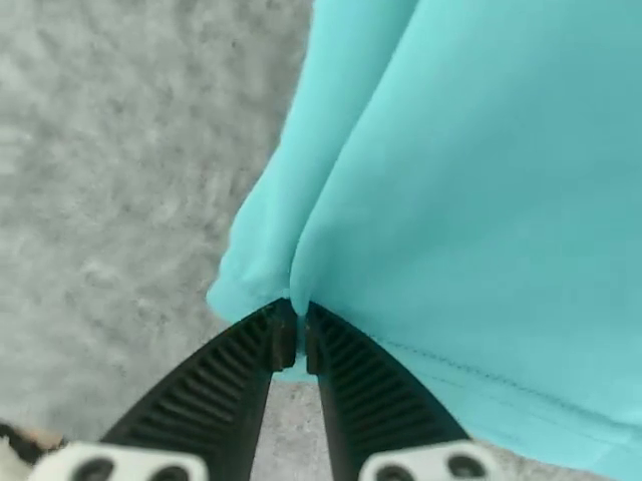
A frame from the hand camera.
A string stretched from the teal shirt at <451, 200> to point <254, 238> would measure 5.6 cm.
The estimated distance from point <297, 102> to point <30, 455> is 24.6 cm.
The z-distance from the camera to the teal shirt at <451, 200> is 11.6 cm.
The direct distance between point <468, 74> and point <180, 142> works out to 7.5 cm.
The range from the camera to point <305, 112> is 10.9 cm.
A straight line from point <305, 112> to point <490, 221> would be 5.5 cm long.
